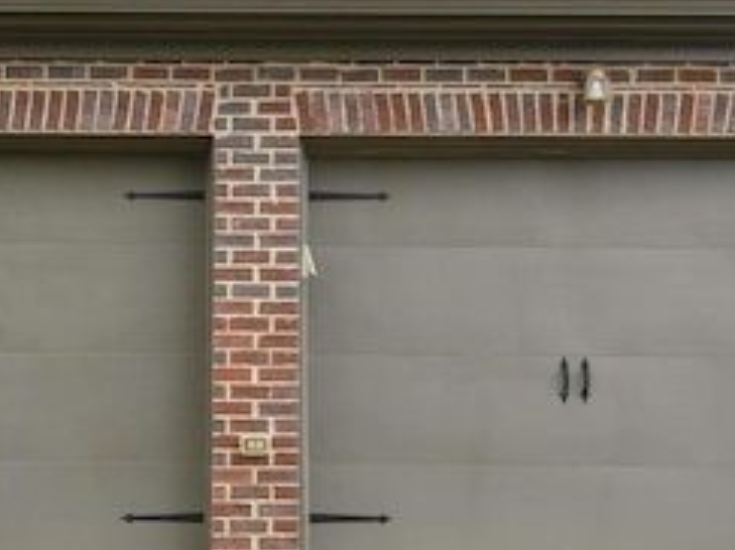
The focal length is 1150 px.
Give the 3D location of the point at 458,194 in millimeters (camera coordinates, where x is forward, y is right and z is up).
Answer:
(5681, 423, 382)

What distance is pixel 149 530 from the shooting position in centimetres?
537

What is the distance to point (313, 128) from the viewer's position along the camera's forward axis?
5419 millimetres

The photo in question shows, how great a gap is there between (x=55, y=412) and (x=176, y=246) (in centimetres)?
99

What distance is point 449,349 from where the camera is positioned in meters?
5.61

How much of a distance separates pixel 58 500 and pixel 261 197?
173cm

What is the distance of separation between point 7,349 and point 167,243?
92 centimetres

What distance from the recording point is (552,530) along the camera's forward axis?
5.59 metres

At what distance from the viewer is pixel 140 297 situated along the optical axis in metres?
5.47

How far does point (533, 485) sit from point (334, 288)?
134 centimetres

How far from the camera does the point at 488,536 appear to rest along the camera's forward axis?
5.55m

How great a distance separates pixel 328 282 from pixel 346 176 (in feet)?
1.70

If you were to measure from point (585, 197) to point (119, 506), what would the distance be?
2.68m

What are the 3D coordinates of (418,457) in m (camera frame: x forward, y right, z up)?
(5.55, 0.24, -0.88)

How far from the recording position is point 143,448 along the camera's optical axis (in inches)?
213

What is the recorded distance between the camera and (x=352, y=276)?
559cm

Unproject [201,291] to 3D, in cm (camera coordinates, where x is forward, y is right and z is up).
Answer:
(550, -81, -8)

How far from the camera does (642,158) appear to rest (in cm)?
577
